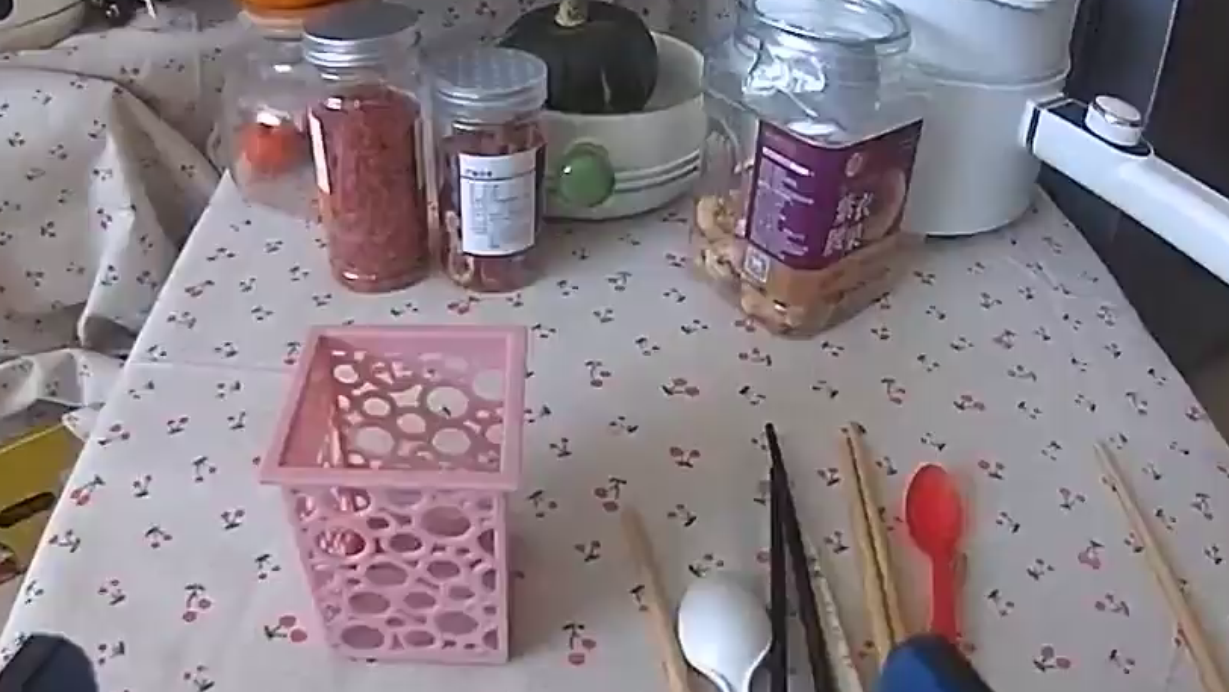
Q: A puck slides from the pink perforated basket at column 376, row 556 horizontally toward the left border of the image. Will it go over the image's central vertical line?
A: No.
Q: To bring the squash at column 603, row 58 toward the red spoon at column 931, row 501, should the gripper drag it leftward in the image?
A: No.
Q: If your eyes travel down the frame, which of the white spoon at column 721, row 624 or the squash is the final one they meet?
A: The white spoon.
Q: If the camera were pointing due north, would the white spoon at column 721, row 624 be east or west of the red spoon at column 931, row 501?
A: West.
Q: If someone denied that the squash is nearer the camera than the white spoon at column 721, row 624, would they be right or wrong?
A: Right.
